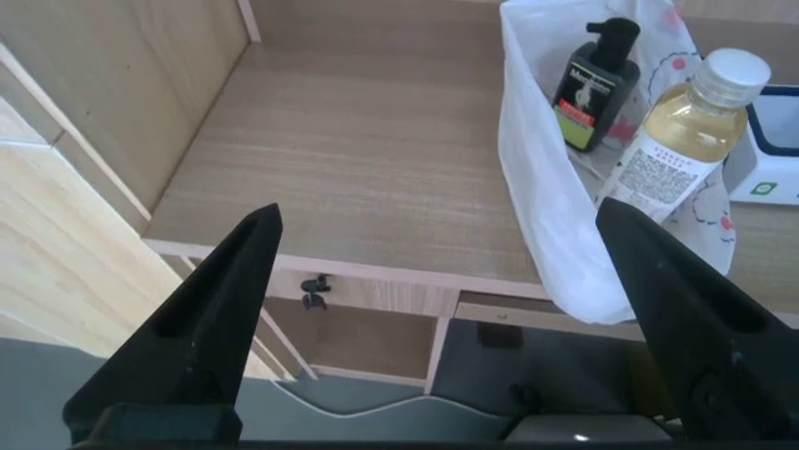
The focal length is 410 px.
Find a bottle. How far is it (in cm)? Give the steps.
Location: (692, 129)
Endpoints: (650, 110), (719, 161)
Apparent span = √((719 - 650)² + (161 - 110)²) = 86 px
True span ≈ 6.0 cm
Distance from the camera = focal length · true span / apparent span = 410 · 6.0 / 86 = 28.6 cm
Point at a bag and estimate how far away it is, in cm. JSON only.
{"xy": [553, 185], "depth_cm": 31.4}
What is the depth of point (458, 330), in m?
1.085
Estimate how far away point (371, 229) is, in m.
0.405
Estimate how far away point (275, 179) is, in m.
0.438
